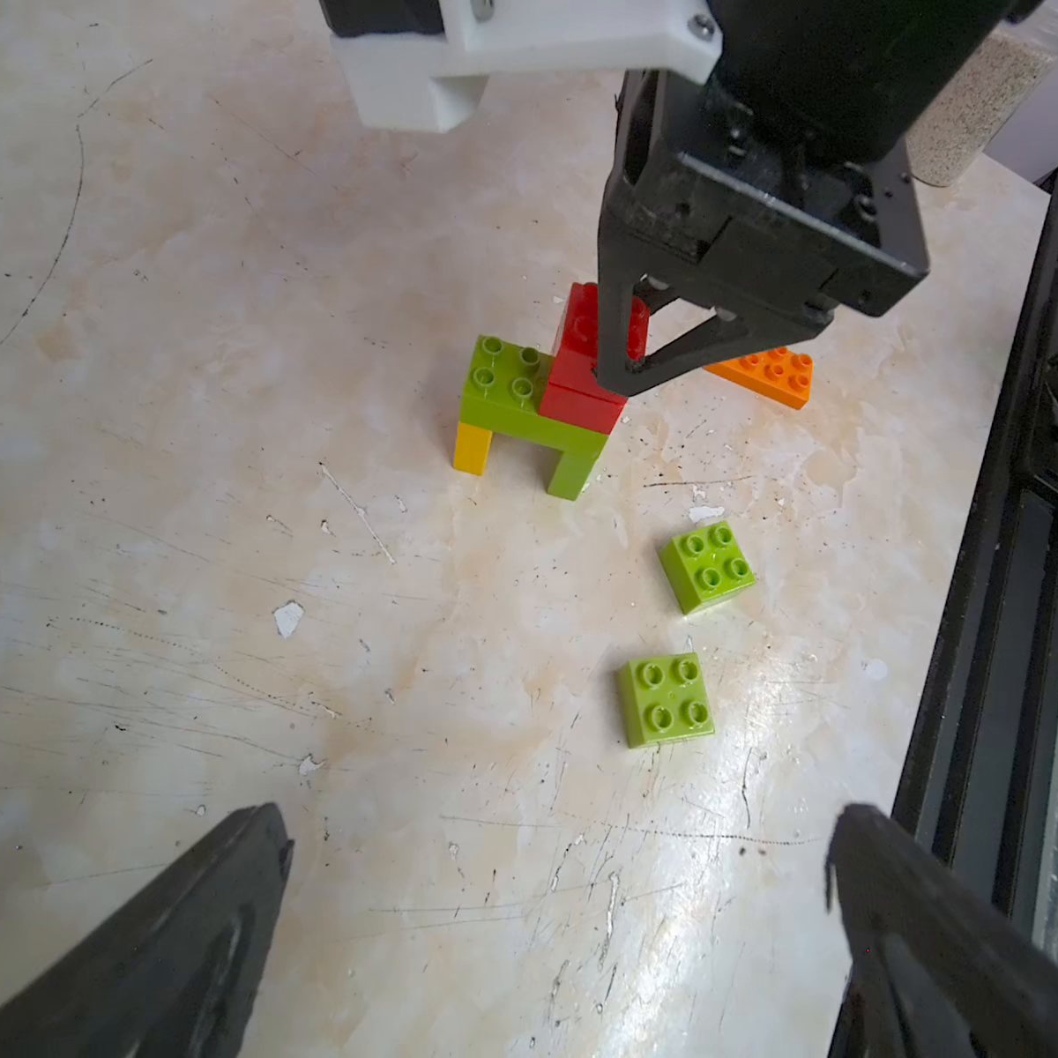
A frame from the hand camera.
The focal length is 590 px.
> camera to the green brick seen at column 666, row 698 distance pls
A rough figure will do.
Looks like 24cm.
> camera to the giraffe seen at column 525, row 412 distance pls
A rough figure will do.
Looks like 24cm.
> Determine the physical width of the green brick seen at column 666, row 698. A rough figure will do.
Looks like 4cm.
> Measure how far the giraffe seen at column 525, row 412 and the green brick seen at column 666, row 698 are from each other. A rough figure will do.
Around 12cm, point to point.
